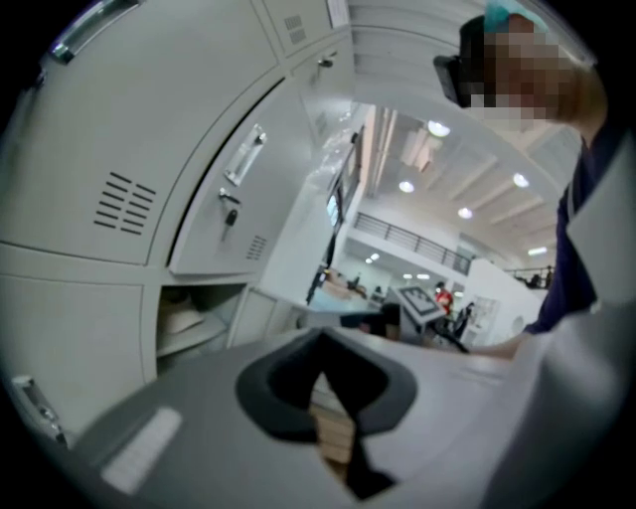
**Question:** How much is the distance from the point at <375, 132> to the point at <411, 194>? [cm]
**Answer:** Roughly 331.8 cm in a straight line.

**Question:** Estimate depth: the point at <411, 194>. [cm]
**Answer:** 539.7 cm, roughly.

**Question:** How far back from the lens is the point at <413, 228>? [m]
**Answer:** Estimated at 5.474 m.

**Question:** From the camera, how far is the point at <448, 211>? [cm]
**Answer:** Looks like 502.4 cm.

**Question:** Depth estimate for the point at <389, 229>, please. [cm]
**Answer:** 571.7 cm.

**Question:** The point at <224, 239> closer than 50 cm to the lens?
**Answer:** yes

